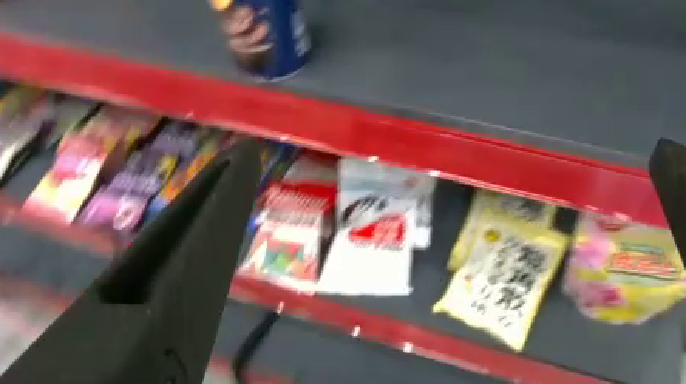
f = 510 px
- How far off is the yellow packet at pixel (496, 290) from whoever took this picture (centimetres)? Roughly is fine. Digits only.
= 71
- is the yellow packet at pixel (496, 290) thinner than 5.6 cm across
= No
